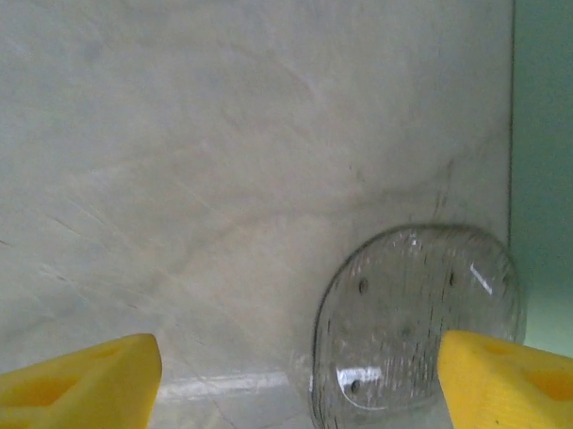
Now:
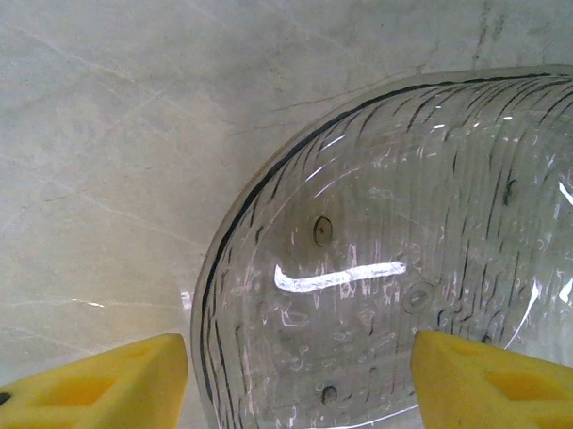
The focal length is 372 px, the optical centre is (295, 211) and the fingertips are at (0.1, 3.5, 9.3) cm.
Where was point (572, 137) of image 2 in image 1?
[481, 254]
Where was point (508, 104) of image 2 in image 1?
[449, 236]
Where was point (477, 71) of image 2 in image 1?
[434, 220]
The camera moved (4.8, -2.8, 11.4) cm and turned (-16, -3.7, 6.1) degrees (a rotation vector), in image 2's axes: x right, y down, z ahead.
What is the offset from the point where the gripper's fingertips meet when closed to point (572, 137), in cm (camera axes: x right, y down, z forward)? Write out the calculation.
Same point in image 1: (481, 254)
Lens distortion: small
Without the rotation = (481, 254) rotated by (16, 3.7, -6.1) degrees = (513, 127)
Disparity in x = 513 - 572 = -59 px
Pixels from centre = 513 - 295 = 218 px
Depth = (focal length * move right - pixels from centre * move ahead) / disparity = (372 * 4.8 - 218 * 11.4) / (-59) = (1785.6 - 2485.2) / (-59) = -699.6 / (-59) = 11.9 cm
Right of the camera = (x - centre x) * depth / focal length = (572 - 295) * 11.9 / 372 = 8.9 cm
Down from the camera = (y - centre y) * depth / focal length = (137 - 211) * 11.9 / 372 = -2.4 cm
Offset = (right, down, depth) - fingertips = (8.9, -2.4, 11.9) - (0.1, 3.5, 9.3) = (8.8, -5.9, 2.6) cm
Between the fingers? no
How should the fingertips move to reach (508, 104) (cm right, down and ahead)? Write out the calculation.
Same point in image 1: (449, 236)
Lens distortion: small
Without the rotation = (449, 236) rotated by (16, 3.7, -6.1) degrees = (479, 111)
Disparity in x = 479 - 508 = -29 px
Pixels from centre = 479 - 295 = 184 px
Depth = (focal length * move right - pixels from centre * move ahead) / disparity = (372 * 4.8 - 184 * 11.4) / (-29) = (1785.6 - 2097.6) / (-29) = -312 / (-29) = 10.8 cm
Right of the camera = (x - centre x) * depth / focal length = (508 - 295) * 10.8 / 372 = 6.2 cm
Down from the camera = (y - centre y) * depth / focal length = (104 - 211) * 10.8 / 372 = -3.1 cm
Offset = (right, down, depth) - fingertips = (6.2, -3.1, 10.8) - (0.1, 3.5, 9.3) = (6.1, -6.6, 1.5) cm
Between the fingers? no
